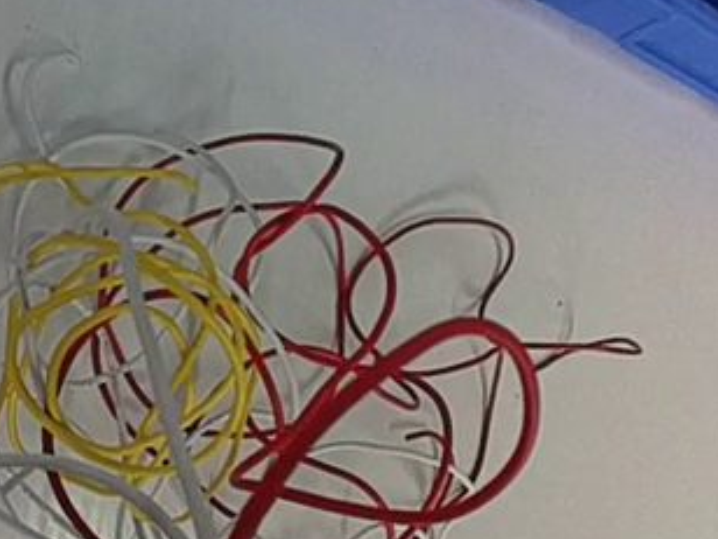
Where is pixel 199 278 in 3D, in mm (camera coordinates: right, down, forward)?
(-41, 2, 201)

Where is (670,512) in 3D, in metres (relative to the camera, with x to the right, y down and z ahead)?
(0.135, 0.103, 0.314)

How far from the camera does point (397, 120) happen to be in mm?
256

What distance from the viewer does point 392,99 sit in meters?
0.256

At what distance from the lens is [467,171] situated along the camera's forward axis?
0.269 m

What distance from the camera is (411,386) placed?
24.8 centimetres

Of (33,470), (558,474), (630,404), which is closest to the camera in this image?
(33,470)

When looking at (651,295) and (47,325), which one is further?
(651,295)

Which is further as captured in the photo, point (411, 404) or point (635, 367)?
point (635, 367)

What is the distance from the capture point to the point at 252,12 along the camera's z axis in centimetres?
23.1

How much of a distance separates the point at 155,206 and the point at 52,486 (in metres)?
0.079

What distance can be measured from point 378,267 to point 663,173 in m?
0.159

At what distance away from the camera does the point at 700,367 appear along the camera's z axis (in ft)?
1.090

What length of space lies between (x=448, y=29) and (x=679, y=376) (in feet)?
0.573

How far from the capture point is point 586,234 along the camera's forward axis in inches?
11.75

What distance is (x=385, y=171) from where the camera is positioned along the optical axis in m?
0.251

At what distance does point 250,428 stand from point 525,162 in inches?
5.54
